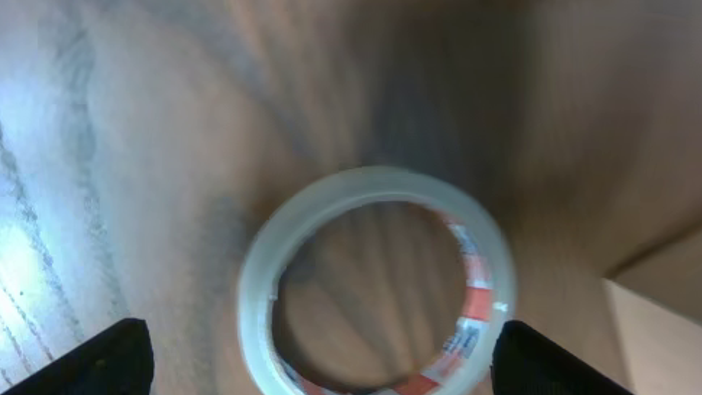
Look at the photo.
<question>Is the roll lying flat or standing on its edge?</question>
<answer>Lying flat</answer>
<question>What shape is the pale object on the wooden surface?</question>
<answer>It is a round ring with an open middle.</answer>
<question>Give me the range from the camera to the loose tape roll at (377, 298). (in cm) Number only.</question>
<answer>16.8</answer>
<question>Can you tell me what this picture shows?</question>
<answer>A roll of whitish tape lies on a wood-grained surface between two dark gripper fingertips, with a brown object off to the right.</answer>
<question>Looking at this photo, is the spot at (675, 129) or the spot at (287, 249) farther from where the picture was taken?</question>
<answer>spot at (675, 129)</answer>
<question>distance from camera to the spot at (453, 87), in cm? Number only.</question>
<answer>15.9</answer>
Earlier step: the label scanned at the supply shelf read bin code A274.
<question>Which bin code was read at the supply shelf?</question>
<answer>The bin code was A274.</answer>
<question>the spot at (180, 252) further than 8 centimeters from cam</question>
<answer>Yes.</answer>
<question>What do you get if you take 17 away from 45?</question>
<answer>28</answer>
